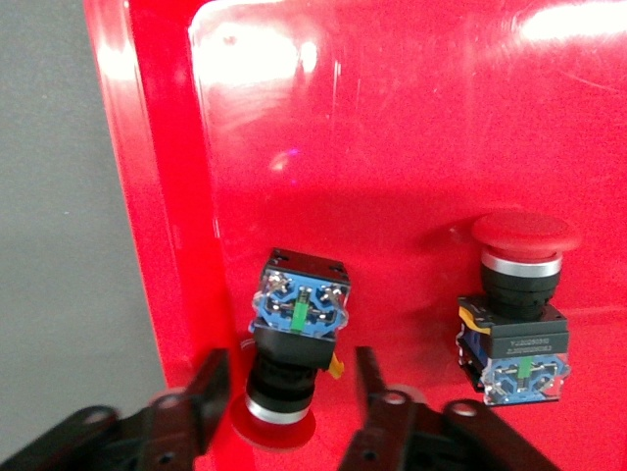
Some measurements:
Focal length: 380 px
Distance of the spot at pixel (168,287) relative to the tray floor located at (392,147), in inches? ~4.1 inches
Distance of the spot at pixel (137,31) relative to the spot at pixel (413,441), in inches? ~5.7 inches
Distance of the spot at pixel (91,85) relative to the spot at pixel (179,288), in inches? ~3.5 inches
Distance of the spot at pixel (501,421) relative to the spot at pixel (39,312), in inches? ~7.6 inches
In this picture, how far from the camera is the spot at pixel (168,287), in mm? Around 140 millimeters.
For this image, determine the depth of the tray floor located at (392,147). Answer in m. It's roughly 0.157 meters from the lens.
